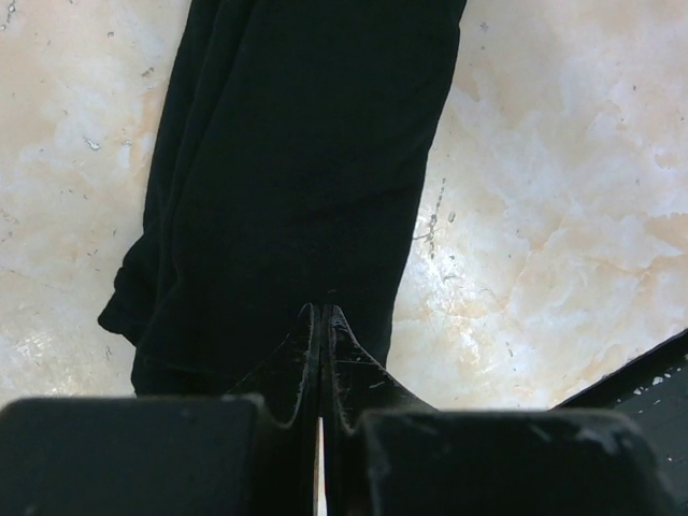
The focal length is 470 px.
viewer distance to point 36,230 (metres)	0.160
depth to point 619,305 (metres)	0.206
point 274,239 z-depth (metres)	0.169
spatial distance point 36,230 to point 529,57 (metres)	0.203
